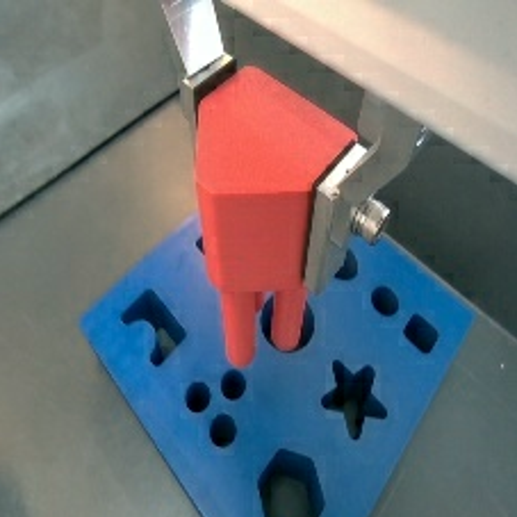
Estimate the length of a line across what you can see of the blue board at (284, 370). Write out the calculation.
Real span ≈ 22.9 cm
Opposite edges: (177, 478), (401, 254)
Span in the image = √((401 − 177)² + (478 − 254)²) = 317 px
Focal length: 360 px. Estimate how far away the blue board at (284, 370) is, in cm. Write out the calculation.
Distance = focal length × real span / span in the image = 360 × 22.9 / 317 = 26.0 cm
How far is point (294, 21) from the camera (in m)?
0.083
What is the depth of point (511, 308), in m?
0.324
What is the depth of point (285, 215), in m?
0.111
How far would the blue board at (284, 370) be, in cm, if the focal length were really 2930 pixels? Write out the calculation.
Distance = focal length × real span / span in the image = 2930 × 22.9 / 317 = 211.7 cm
